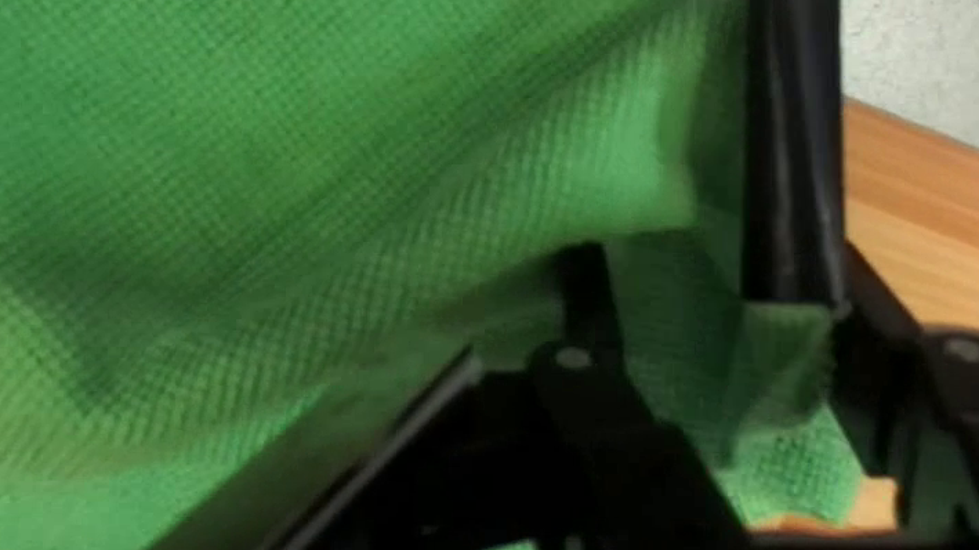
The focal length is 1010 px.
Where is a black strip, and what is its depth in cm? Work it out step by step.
Pixel: (794, 129)
Edge pixels: (744, 135), (842, 135)
Size in the image = 842 - 744 = 98 px
Physical size ≈ 1.3 cm
Depth = focal length · physical size / size in the image = 1010 · 1.3 / 98 = 13.4 cm
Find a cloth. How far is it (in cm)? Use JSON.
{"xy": [152, 87], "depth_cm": 15.7}
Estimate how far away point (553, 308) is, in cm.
15.4
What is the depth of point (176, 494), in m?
0.173
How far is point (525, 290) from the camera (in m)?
0.154
